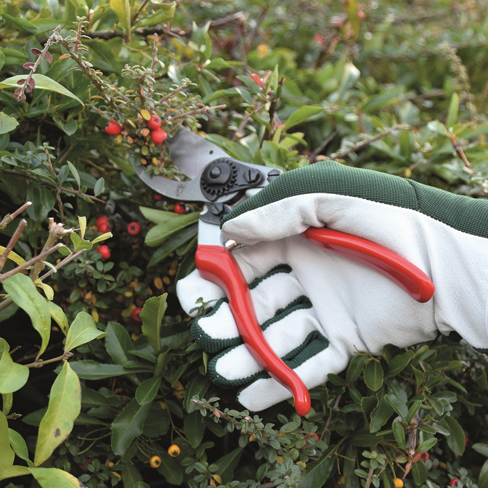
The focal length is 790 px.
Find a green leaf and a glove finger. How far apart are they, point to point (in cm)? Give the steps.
Green leaf: pixel (59, 414), depth ~ 40.8 cm
Glove finger: pixel (264, 308), depth ~ 50.6 cm
Difference in the image plane ~ 11.9 cm
Depth difference = 50.6 - 40.8 = 9.8 cm
Distance = sqrt(difference in the image plane**2 + depth difference**2) = sqrt(11.9**2 + 9.8**2) = 15.4 cm
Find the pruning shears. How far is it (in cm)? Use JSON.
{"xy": [221, 263], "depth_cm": 49.2}
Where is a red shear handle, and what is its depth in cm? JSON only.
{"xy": [248, 320], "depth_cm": 48.2}
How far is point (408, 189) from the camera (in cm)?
47.1
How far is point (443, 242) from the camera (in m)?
0.464
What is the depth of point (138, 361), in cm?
51.2
